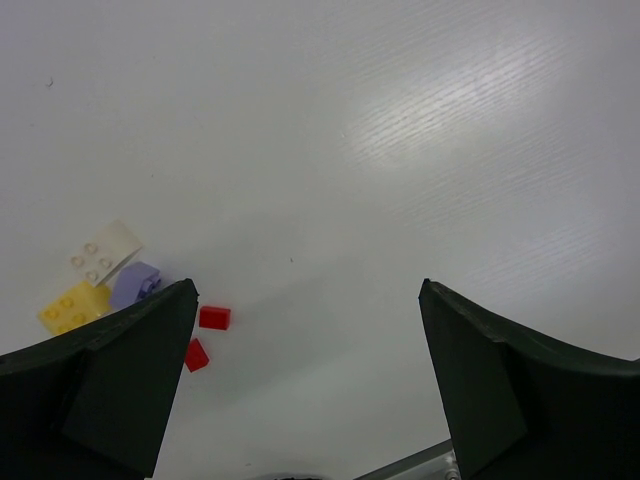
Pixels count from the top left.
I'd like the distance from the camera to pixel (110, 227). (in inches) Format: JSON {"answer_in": 12.8}
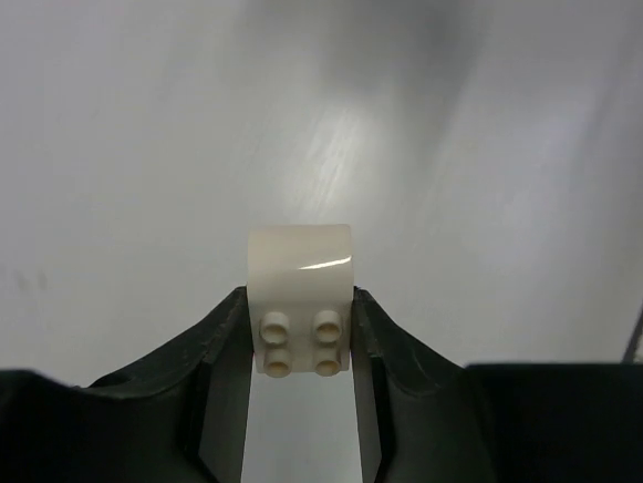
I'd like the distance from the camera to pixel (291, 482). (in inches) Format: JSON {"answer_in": 13.5}
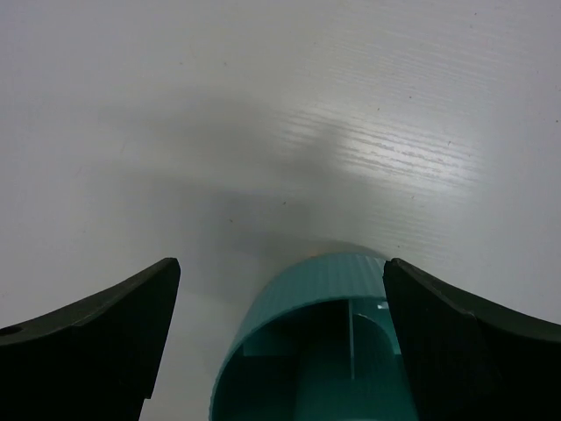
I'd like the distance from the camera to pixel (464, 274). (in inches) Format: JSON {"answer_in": 9.5}
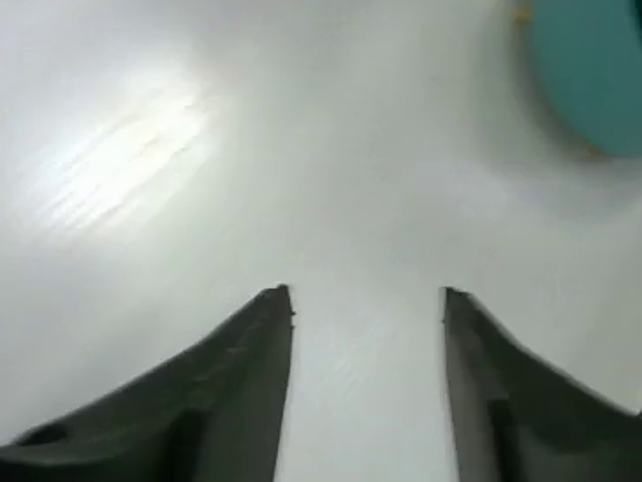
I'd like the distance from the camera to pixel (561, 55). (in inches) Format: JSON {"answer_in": 13.3}
